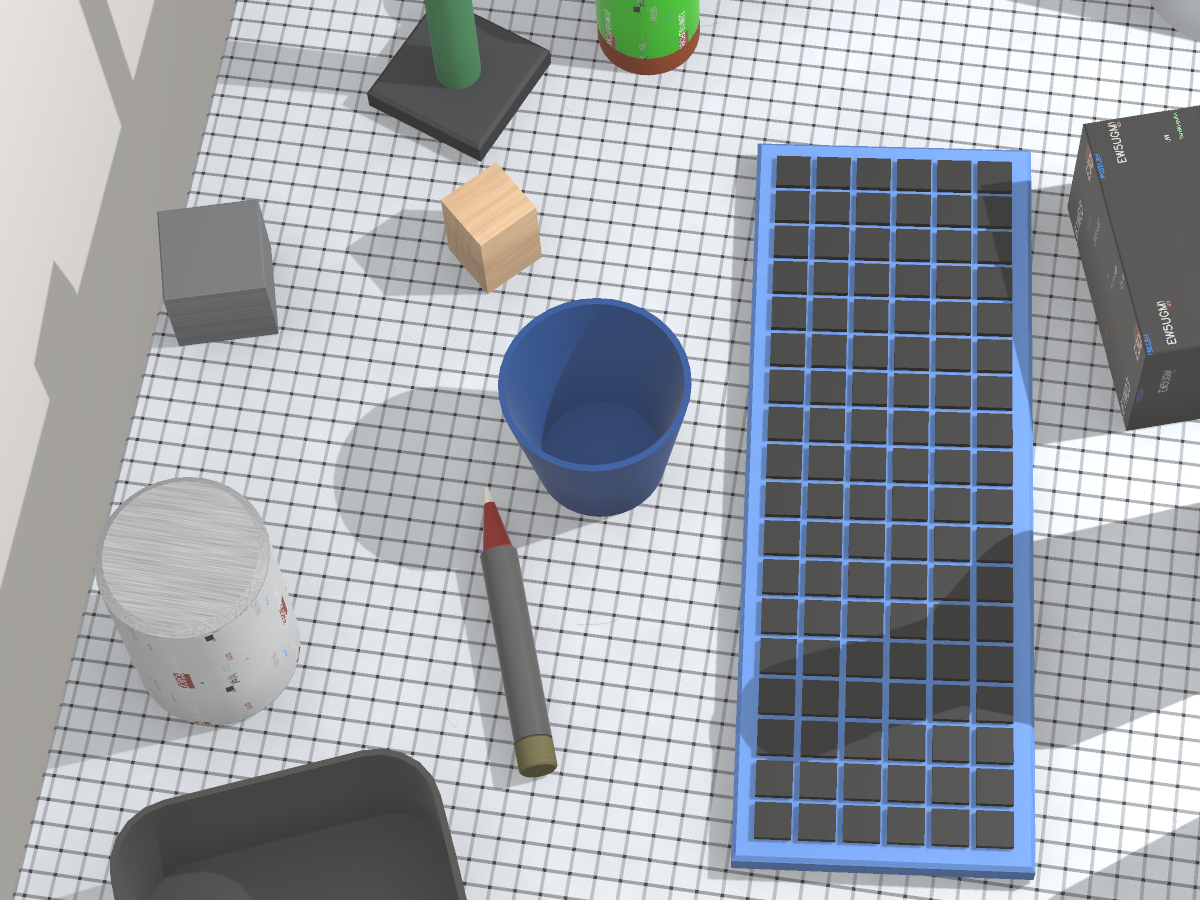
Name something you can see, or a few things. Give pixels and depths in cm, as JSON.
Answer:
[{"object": "cup", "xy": [596, 402], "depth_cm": 144.6}, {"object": "marker", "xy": [516, 647], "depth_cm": 138.0}]

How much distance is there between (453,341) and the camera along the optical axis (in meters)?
1.47

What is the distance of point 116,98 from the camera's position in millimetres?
1568

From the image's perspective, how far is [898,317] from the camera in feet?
4.74

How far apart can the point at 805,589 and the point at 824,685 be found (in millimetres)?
46

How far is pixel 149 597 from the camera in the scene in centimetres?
129.6

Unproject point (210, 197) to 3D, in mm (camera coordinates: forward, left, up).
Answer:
(1506, 188, 122)

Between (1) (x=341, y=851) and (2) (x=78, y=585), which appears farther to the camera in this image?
(2) (x=78, y=585)

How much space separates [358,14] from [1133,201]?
0.40 m

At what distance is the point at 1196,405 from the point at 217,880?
48.8 centimetres

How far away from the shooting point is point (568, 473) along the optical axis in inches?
53.56

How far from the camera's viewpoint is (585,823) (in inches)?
53.62

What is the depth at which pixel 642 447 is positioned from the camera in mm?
1435

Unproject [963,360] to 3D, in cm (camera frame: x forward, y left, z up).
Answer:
(143.3, -16.7, 4.1)

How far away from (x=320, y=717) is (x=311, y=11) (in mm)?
374

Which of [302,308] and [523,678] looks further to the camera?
[302,308]

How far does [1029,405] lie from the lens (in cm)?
142.6
